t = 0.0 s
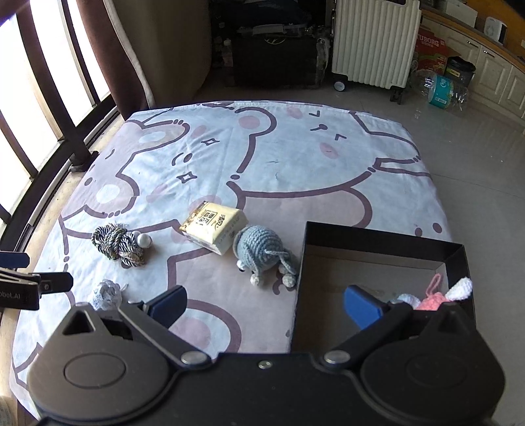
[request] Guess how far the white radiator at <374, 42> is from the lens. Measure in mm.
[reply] Maybe 695 mm.
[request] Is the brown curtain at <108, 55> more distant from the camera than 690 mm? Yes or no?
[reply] no
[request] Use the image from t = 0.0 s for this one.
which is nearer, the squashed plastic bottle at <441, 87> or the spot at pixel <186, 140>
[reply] The spot at pixel <186, 140>, it seems.
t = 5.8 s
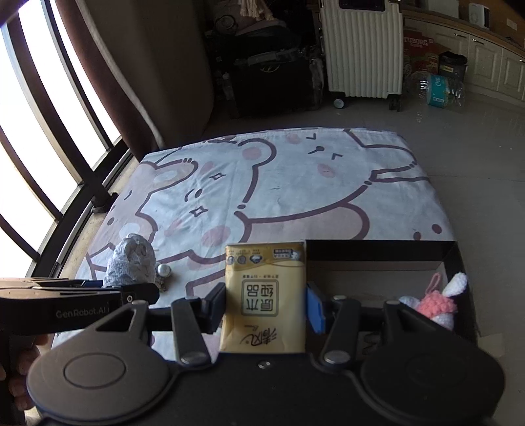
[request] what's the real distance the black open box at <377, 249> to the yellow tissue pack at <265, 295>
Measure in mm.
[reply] 187 mm
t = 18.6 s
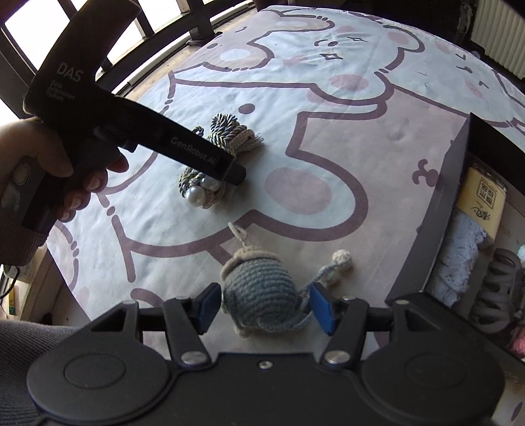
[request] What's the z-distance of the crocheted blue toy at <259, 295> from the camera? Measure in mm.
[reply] Close to 123 mm.
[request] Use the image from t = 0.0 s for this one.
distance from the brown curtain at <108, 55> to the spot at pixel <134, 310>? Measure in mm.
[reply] 639 mm
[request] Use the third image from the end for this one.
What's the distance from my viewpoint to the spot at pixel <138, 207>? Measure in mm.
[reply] Roughly 346 mm from the viewpoint.
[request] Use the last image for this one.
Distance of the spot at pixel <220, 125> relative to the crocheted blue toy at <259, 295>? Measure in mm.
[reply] Straight line: 169 mm.
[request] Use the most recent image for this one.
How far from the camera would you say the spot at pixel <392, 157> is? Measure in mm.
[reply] 211 mm from the camera.
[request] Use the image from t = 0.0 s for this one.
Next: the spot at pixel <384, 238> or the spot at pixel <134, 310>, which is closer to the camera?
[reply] The spot at pixel <134, 310> is nearer.
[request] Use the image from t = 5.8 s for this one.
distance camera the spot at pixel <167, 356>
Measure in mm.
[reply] Close to 269 mm.
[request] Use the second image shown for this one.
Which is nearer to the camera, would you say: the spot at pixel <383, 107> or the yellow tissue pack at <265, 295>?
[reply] The nearer one is the yellow tissue pack at <265, 295>.
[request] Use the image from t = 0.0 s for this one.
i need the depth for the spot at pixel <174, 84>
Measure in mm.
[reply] About 643 mm.
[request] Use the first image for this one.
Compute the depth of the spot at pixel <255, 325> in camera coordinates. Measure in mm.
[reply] 249 mm or so.
